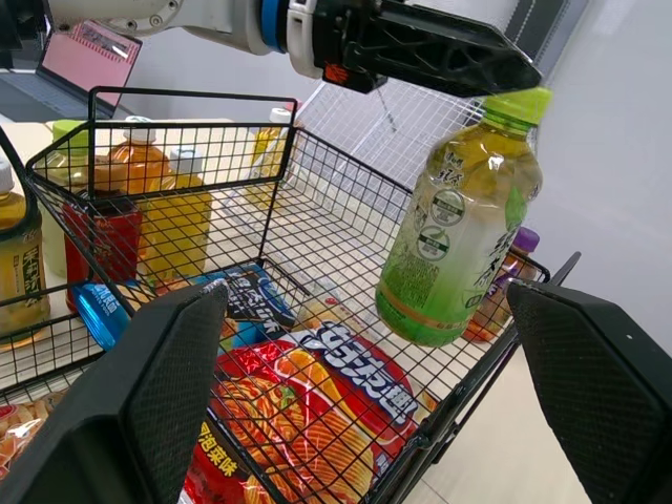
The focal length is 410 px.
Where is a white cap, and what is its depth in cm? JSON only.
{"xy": [185, 160], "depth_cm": 36.7}
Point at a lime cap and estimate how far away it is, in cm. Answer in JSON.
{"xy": [526, 105], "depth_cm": 18.9}
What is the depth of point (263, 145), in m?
0.555
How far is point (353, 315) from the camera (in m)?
0.338
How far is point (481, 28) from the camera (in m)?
0.180
